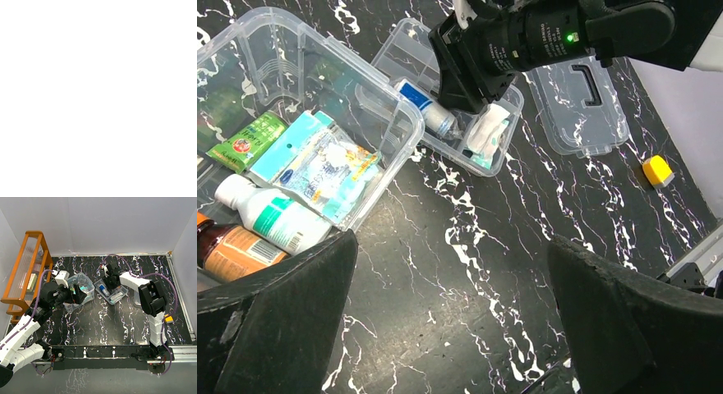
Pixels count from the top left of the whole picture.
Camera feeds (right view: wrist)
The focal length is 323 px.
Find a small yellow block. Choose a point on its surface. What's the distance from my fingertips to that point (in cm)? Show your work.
Where the fingertips would meet: at (449, 239), depth ≈ 14.9 cm
Small yellow block: at (657, 170), depth ≈ 56.2 cm
Ahead = object depth - fingertip depth = 56.2 - 14.9 = 41.3 cm
Right of the fingertips ≈ 36.1 cm
Down from the fingertips ≈ -7.0 cm
Distance = √(ahead² + right² + down²) = √(41.3² + 36.1² + (-7.0)²) = 55.3 cm
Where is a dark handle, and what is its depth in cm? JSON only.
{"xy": [594, 87], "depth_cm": 58.2}
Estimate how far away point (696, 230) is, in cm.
59.4
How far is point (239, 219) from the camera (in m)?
0.314
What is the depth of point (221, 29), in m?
0.354
